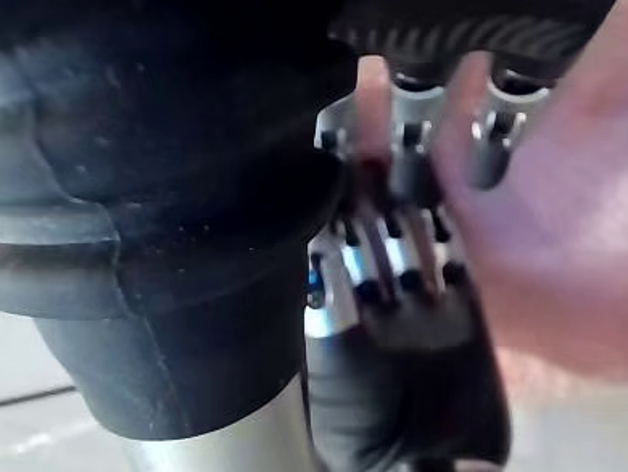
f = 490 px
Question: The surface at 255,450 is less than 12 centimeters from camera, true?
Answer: Yes.

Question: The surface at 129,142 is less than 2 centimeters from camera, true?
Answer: No.

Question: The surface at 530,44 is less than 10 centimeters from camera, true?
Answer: Yes.

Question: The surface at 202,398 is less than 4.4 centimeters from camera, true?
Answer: No.

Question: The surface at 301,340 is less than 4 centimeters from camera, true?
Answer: No.

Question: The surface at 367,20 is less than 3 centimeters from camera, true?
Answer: No.

